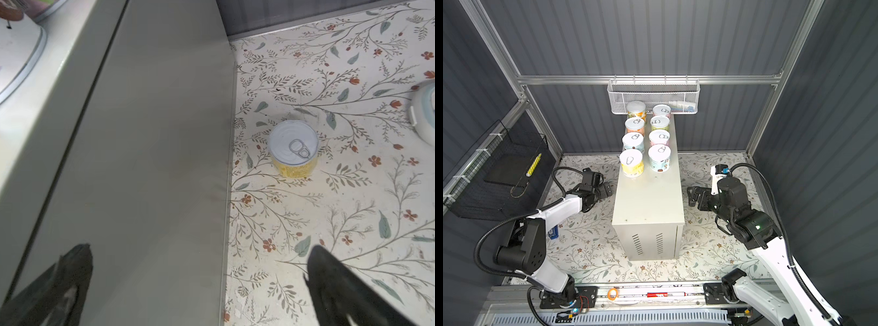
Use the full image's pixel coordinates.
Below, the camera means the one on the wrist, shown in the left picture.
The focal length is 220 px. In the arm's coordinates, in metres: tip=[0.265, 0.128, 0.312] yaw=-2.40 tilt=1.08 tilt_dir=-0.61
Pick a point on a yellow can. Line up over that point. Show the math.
Yellow can: pixel (293, 151)
Spot straight below the gripper: (272, 275)
Gap right in the image: about 0.067 m
Gap up in the image: about 0.153 m
Image right, in the arm's axes = (cos(yaw), sin(yaw)) = (cos(-2.40), sin(-2.40)) = (-0.737, -0.675)
Image up, in the arm's axes = (-sin(yaw), cos(yaw)) = (0.675, -0.737)
Move = gap right * image right + gap up * image up = 0.067 * (-0.737, -0.675) + 0.153 * (0.675, -0.737) = (0.054, -0.158) m
Goal = tip + move = (0.265, 0.128) + (0.054, -0.158) = (0.319, -0.030) m
Distance to move = sqrt(0.054^2 + (-0.158)^2) = 0.167 m
Already lined up (within 0.02 m)? 0.167 >= 0.02, so no
